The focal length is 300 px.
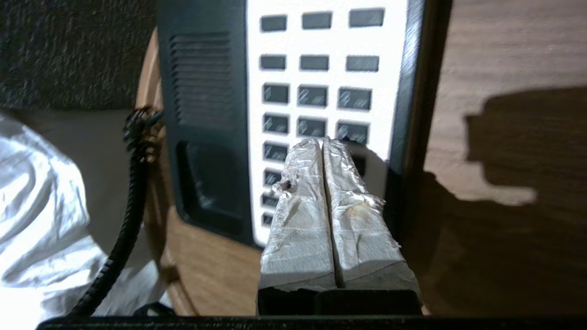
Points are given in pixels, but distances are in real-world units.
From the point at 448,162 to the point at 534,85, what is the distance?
5.0 cm

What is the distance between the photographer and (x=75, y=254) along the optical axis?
0.483 meters

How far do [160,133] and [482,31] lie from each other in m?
0.236

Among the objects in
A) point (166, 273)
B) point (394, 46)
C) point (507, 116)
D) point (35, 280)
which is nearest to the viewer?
point (394, 46)

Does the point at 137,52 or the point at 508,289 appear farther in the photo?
the point at 137,52

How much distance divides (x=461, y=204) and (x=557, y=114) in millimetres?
59

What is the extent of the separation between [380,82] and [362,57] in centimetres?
1.3

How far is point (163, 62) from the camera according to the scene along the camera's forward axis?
0.583ft

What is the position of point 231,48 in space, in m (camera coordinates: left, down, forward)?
(0.033, -0.061, 0.153)

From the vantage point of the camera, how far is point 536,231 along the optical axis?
14.2 centimetres

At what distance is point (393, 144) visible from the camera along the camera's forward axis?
12.7 centimetres

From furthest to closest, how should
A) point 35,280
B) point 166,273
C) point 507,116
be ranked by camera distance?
1. point 35,280
2. point 166,273
3. point 507,116

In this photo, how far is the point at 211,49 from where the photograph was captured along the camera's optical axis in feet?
0.524

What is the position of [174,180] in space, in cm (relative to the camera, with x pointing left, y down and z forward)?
(8.4, 1.0, 20.5)

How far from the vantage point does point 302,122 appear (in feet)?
0.474

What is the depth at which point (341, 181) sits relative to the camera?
10.1 cm

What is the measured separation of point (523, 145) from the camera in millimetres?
139

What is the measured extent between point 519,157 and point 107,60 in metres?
0.560

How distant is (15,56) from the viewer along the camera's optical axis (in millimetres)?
380

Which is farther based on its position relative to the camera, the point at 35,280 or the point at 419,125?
the point at 35,280

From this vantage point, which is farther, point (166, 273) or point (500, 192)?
point (166, 273)

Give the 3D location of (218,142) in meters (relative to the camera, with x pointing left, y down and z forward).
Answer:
(0.045, -0.014, 0.174)

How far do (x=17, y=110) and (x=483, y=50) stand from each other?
53.0 centimetres
